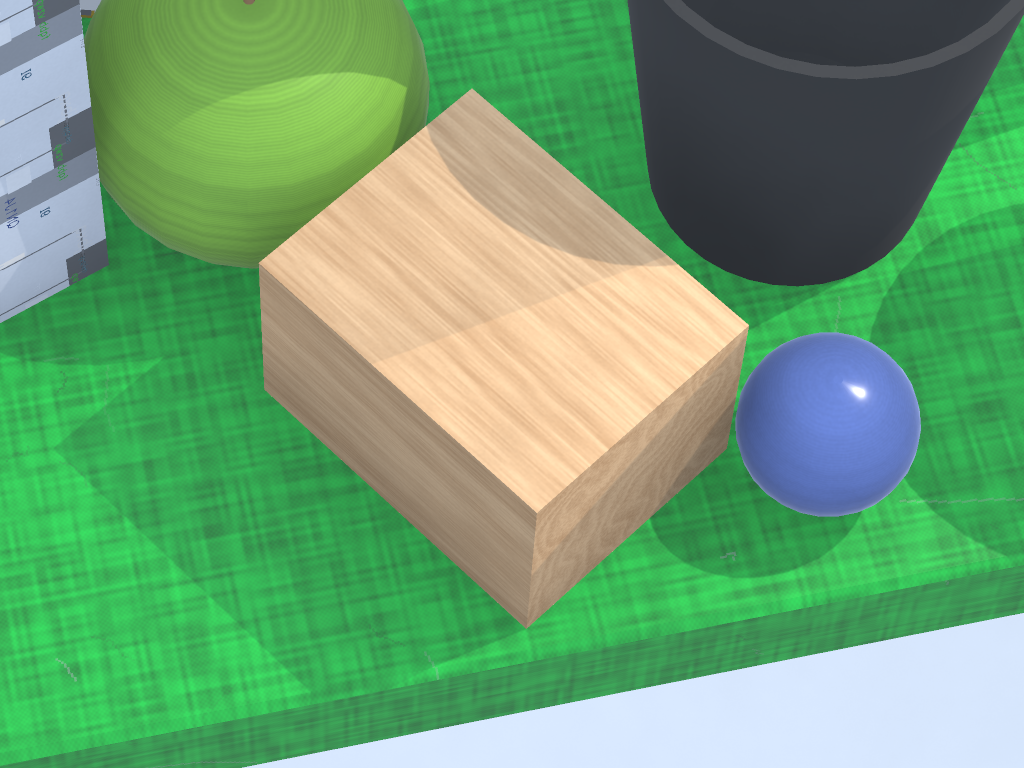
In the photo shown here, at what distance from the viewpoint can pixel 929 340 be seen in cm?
85.1

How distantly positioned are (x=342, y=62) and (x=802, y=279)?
12.2cm

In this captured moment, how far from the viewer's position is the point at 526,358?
78.2 centimetres

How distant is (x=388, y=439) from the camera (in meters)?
0.801

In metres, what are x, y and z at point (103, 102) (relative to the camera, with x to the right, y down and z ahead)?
(-0.087, -0.060, 0.811)

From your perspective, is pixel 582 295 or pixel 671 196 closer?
pixel 582 295

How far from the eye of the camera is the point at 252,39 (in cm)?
79.9

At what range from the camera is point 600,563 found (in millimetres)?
821

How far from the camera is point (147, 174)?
0.808 meters

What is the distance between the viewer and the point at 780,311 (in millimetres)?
853

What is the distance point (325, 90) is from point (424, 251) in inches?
1.60

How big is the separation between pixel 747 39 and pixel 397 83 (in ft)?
0.338

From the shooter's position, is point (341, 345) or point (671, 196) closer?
point (341, 345)

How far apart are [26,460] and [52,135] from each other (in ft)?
0.253

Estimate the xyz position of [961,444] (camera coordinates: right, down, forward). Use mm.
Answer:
(99, 13, 839)

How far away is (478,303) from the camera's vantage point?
2.587ft
